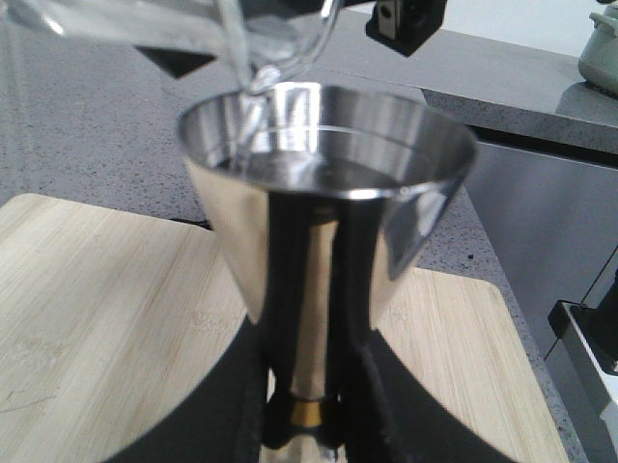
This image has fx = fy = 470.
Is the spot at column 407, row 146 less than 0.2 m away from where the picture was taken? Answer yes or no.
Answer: yes
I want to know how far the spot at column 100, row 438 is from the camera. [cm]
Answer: 16.3 cm
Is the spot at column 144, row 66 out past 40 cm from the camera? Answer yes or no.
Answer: yes
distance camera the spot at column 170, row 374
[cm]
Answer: 18.9 cm
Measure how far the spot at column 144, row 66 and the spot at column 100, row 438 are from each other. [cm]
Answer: 47.0 cm
